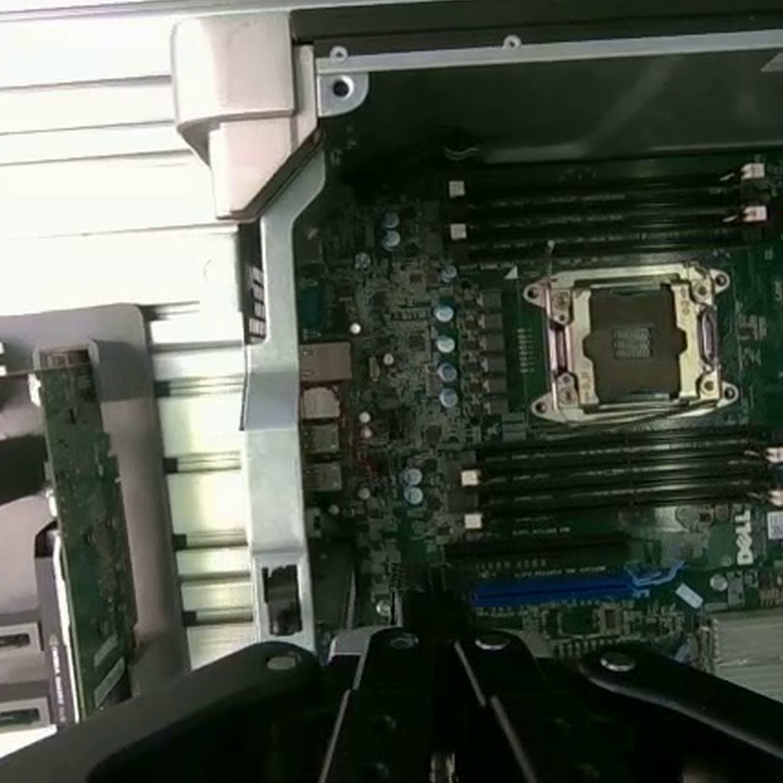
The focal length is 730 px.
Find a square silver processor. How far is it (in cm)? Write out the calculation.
Location: (629, 329)
Edges: (546, 349), (716, 337)
Size in pixels = sqrt((716 - 546)^2 + (349 - 337)^2) = 170 px
True size: about 8.4 cm
Distance from the camera = focal length * true size / size in pixels = 730 * 8.4 / 170 = 36.1 cm
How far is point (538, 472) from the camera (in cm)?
35.3
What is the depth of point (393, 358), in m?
0.35
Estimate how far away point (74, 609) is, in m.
0.29
